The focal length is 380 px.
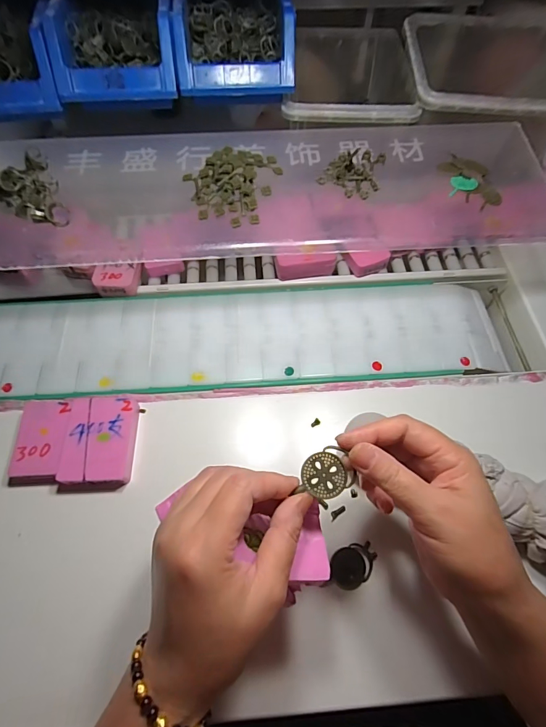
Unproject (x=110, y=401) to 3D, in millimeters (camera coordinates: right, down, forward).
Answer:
(-157, 37, 367)

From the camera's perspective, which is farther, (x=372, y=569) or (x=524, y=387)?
(x=524, y=387)

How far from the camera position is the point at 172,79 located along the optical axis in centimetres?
39.7

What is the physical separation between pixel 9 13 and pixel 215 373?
0.455 metres

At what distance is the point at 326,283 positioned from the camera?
1.504 ft

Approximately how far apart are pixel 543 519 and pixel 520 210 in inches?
16.20

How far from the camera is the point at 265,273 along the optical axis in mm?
472

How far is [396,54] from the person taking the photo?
0.493 metres

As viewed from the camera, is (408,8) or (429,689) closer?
(429,689)

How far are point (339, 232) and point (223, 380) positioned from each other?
242mm

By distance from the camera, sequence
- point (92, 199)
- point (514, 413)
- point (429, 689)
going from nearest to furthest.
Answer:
point (429, 689) → point (514, 413) → point (92, 199)

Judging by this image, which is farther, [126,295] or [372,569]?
[126,295]

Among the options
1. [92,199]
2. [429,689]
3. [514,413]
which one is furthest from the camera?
[92,199]

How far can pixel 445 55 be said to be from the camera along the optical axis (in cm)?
54.1

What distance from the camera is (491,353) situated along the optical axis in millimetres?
420

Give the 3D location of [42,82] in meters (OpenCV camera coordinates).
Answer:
(-0.241, -0.295, 0.397)

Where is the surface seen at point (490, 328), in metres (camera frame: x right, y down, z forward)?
(0.252, -0.041, 0.440)

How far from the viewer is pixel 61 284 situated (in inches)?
18.27

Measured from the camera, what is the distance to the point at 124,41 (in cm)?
40.3

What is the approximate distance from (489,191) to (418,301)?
126 millimetres

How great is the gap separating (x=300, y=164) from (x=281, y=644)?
17.62 inches

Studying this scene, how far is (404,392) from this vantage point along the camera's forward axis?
0.398m

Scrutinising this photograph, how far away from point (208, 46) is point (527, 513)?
0.541 metres
